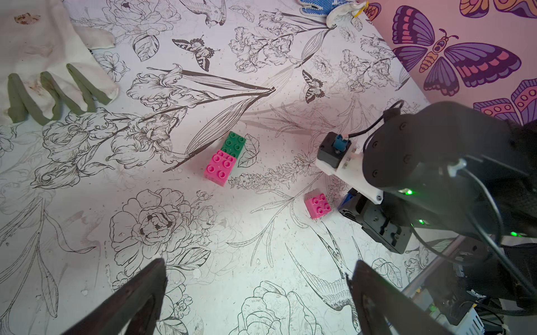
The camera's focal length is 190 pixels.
A curtain drawn across the picture starting from the left side would cover which first, the pink brick located at (317, 206) or the glove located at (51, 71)?
the glove
Would a rightward swipe starting at the pink brick located at (317, 206), as seen by the camera, head toward the glove?
no
If you slide a card upward over the picture from the bottom, which of the pink brick located at (317, 206) or the green brick located at (233, 143) disappears later?
the green brick
